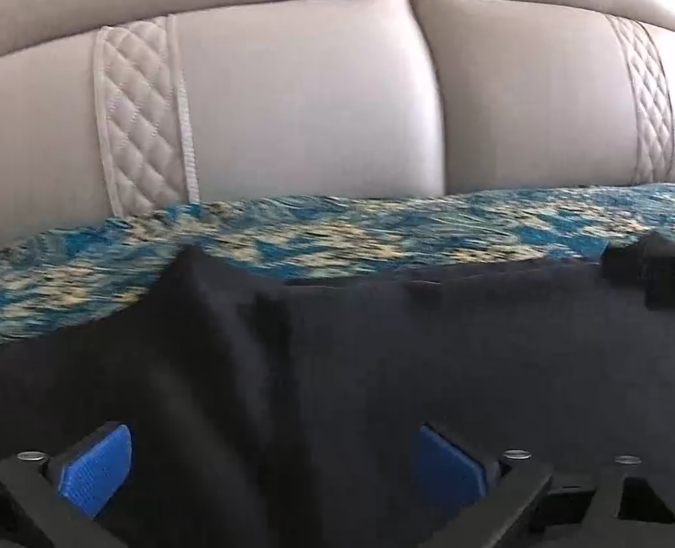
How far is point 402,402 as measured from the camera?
0.692ft

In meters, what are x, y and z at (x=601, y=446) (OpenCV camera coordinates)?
(0.116, 0.072, 0.189)

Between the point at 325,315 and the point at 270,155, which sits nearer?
the point at 325,315

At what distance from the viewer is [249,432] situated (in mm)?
196

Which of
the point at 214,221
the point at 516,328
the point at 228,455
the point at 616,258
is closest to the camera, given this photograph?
the point at 228,455

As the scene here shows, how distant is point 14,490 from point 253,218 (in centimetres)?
42.5

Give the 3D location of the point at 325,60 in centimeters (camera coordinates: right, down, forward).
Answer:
(-0.9, -23.0, 51.4)

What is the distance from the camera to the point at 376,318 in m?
0.250

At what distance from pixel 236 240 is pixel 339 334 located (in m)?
0.201

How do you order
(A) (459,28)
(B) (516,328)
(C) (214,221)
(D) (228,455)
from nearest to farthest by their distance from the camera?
(D) (228,455), (B) (516,328), (C) (214,221), (A) (459,28)

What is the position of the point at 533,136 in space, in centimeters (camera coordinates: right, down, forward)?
(24.5, -17.1, 57.8)

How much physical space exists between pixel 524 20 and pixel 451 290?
0.485m

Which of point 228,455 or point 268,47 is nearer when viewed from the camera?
point 228,455

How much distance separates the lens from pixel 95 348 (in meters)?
0.243

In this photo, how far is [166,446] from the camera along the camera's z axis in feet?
0.613

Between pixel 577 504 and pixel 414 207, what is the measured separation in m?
0.412

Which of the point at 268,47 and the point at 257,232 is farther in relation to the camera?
the point at 268,47

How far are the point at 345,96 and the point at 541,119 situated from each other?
0.250m

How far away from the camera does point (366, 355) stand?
231 millimetres

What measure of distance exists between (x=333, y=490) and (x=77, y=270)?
31.8 centimetres

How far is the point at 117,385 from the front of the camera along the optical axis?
0.219 metres

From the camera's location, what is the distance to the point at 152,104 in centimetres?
46.8

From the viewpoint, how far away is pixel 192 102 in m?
0.479
